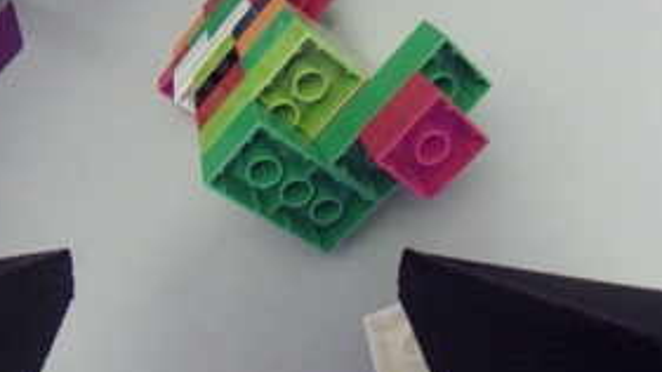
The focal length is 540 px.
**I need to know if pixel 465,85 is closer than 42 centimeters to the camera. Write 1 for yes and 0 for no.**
1

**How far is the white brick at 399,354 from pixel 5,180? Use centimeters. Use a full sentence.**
The actual distance between the white brick at 399,354 and pixel 5,180 is close to 38.4 centimeters.

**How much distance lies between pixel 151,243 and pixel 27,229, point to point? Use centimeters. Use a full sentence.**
The distance separating pixel 151,243 and pixel 27,229 is roughly 14.0 centimeters.

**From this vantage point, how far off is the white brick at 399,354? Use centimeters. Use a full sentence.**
In this image, the depth of the white brick at 399,354 is roughly 17.5 centimeters.

